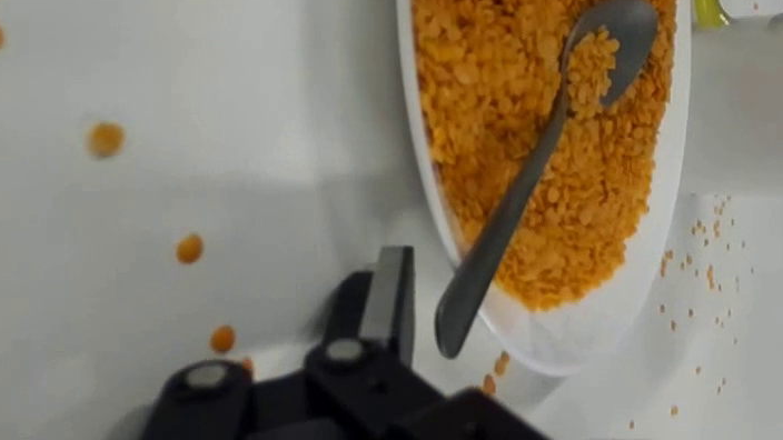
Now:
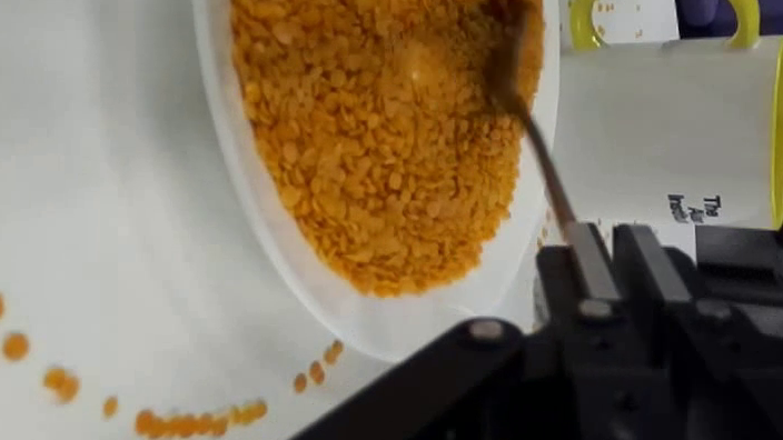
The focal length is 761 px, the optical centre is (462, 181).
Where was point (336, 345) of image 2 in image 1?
[504, 356]
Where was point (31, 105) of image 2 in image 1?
[264, 180]
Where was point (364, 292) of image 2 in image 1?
[532, 309]
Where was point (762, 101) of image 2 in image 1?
out of view
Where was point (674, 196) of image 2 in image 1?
out of view
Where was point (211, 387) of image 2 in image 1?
hidden
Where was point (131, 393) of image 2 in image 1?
hidden
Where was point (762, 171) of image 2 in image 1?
out of view
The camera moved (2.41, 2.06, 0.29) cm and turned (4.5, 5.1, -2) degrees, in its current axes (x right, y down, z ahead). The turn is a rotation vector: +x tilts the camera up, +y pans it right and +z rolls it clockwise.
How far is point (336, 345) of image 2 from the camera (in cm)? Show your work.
Same point in image 1: (504, 356)
Lens distortion: small
With the camera's turn undone = (504, 356) rotated by (-4.5, -5.1, 2) degrees = (429, 420)
Disparity in x = 429 - 336 = 93 px
Pixels from centre = 429 - 462 = -33 px
Depth = (focal length · move right - pixels from centre · move ahead) / disparity = (761 · 2.41 - (-33) · 0.29) / 93 = (1834.01 - (-9.57)) / 93 = 1843.58 / 93 = 19.8 cm
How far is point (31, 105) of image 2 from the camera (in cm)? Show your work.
Same point in image 1: (264, 180)
Lens distortion: small
With the camera's turn undone = (264, 180) rotated by (-4.5, -5.1, 2) degrees = (188, 232)
Disparity in x = 188 - 31 = 157 px
Pixels from centre = 188 - 462 = -274 px
Depth = (focal length · move right - pixels from centre · move ahead) / disparity = (761 · 2.41 - (-274) · 0.29) / 157 = (1834.01 - (-79.46)) / 157 = 1913.47 / 157 = 12.2 cm
